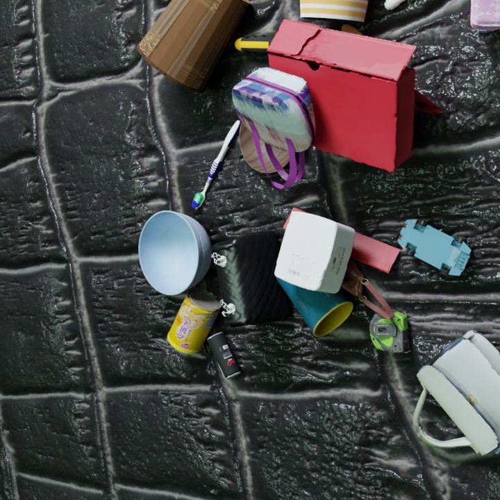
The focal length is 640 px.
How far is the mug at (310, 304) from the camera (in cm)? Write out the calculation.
Edge pixels: (278, 278), (317, 336)
Physical span across the line of sight ≈ 11.2 cm
Apparent span = √((317 - 278)² + (336 - 278)²) = 70 px
Depth = focal length · physical span / apparent span = 640 · 11.2 / 70 = 102.4 cm
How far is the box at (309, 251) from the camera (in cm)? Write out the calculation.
Edge pixels: (324, 217), (303, 288)
Physical span across the line of sight ≈ 11.2 cm
Apparent span = √((324 - 303)² + (288 - 217)²) = 74 px
Depth = focal length · physical span / apparent span = 640 · 11.2 / 74 = 96.9 cm
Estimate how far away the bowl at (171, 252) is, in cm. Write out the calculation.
Edge pixels: (172, 210), (172, 296)
Physical span across the line of sight ≈ 15.5 cm
Apparent span = 296 - 210 = 86 px
Depth = focal length · physical span / apparent span = 640 · 15.5 / 86 = 115.3 cm
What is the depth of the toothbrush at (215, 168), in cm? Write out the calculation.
Edge pixels: (238, 120), (193, 209)
Physical span across the line of sight ≈ 17.7 cm
Apparent span = √((238 - 193)² + (209 - 120)²) = 100 px
Depth = focal length · physical span / apparent span = 640 · 17.7 / 100 = 113.3 cm
